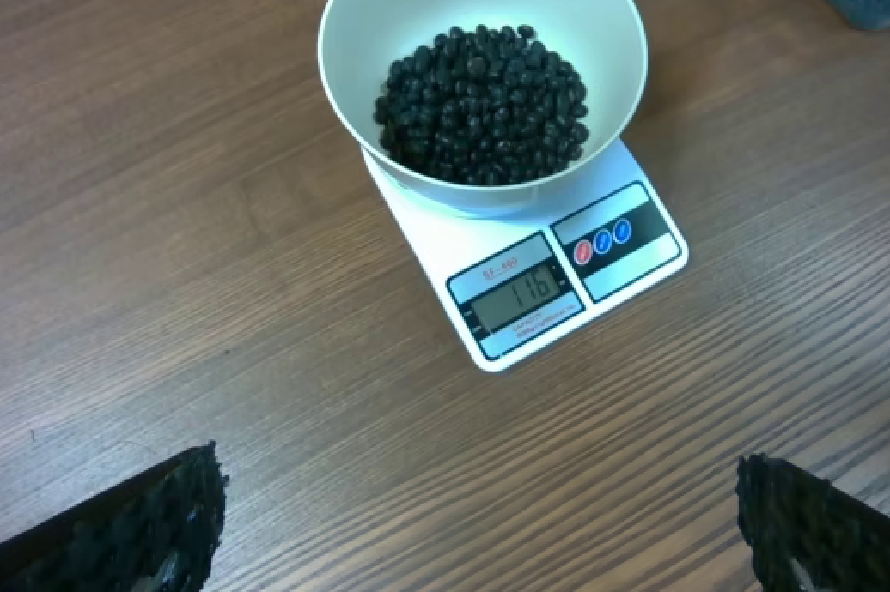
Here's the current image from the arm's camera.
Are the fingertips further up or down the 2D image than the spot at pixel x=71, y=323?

In the 2D image, the fingertips appear further down.

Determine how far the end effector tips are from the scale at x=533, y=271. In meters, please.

0.244 metres away.

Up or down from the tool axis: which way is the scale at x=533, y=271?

In the gripper's frame, the vertical direction toward the scale at x=533, y=271 is down.

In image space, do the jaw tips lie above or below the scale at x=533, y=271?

In the picture, the jaw tips are below the scale at x=533, y=271.

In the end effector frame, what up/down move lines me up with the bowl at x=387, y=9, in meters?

The bowl at x=387, y=9 is 0.074 metres up.

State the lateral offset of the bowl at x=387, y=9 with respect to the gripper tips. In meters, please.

Roughly 0.062 metres to the left for the bowl at x=387, y=9.

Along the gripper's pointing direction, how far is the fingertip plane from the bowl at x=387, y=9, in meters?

Still 0.285 metres.

